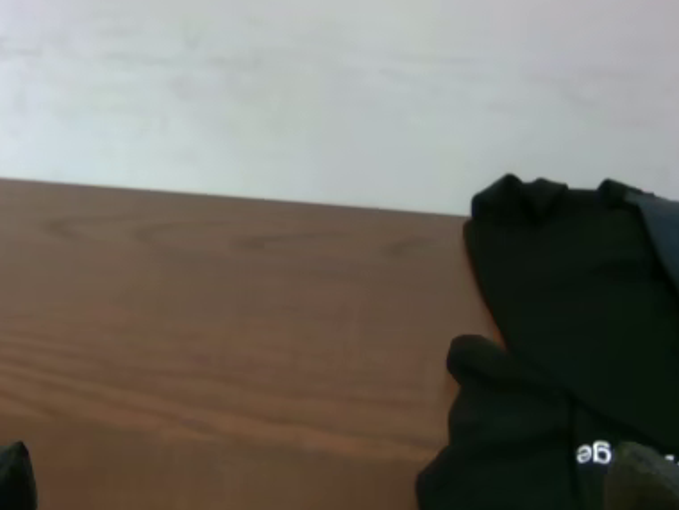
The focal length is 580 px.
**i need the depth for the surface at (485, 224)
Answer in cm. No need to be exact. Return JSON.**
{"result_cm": 57}

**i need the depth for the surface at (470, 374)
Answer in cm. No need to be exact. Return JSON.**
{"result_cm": 36}

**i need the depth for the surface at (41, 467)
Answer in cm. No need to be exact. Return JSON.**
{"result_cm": 30}

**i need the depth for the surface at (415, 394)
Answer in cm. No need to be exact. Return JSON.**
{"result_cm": 37}

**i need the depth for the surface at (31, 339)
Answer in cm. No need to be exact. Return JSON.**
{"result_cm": 40}

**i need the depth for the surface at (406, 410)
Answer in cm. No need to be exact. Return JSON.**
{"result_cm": 35}

